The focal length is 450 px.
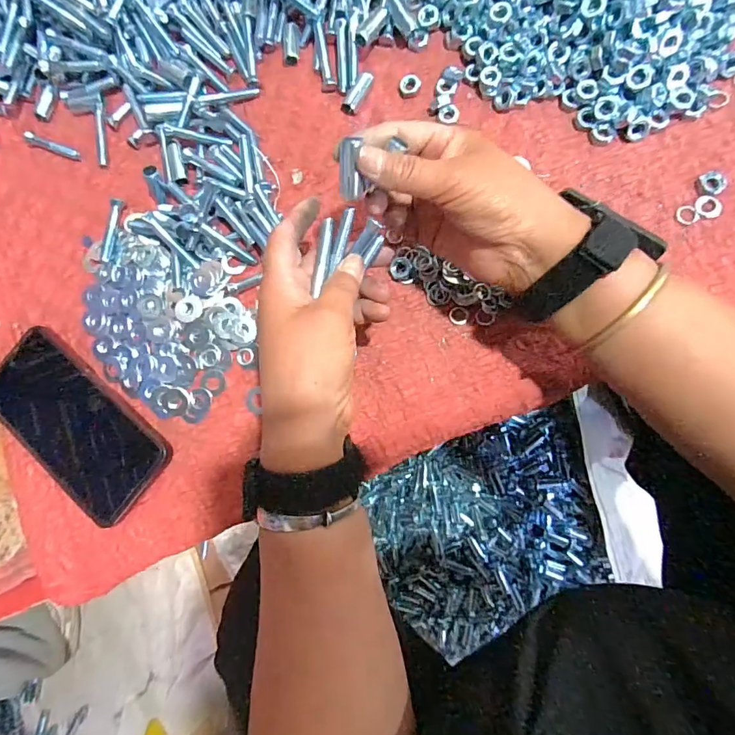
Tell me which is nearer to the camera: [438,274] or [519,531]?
[438,274]

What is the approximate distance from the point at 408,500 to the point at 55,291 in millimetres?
551

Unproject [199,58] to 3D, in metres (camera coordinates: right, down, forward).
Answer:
(-0.150, -0.276, 0.377)

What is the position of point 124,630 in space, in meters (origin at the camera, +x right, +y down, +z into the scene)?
(-0.428, 0.459, 0.793)

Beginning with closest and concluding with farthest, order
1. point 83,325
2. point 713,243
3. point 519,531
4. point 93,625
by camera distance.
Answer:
1. point 713,243
2. point 83,325
3. point 519,531
4. point 93,625

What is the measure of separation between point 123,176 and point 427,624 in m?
0.74

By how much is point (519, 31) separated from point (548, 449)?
54.0cm

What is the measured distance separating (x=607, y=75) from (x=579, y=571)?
634 millimetres

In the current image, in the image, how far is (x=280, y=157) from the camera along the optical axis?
0.37m

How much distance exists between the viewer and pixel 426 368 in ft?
1.12

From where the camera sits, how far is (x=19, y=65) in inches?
15.12

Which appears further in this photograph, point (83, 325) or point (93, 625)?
point (93, 625)

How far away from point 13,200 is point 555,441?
73.1cm

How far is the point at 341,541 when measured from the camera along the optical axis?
0.811 feet

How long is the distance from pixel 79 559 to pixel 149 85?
0.41m

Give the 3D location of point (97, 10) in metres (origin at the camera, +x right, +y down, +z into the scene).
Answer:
(-0.237, -0.314, 0.362)

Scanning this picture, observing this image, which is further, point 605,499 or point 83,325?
point 605,499

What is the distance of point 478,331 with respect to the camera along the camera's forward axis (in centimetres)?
34.6

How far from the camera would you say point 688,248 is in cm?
33.6

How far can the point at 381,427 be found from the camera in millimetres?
344

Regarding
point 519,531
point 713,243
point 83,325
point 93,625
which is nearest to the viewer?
point 713,243

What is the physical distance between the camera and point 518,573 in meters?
0.69

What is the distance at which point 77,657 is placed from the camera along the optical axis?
79.7cm
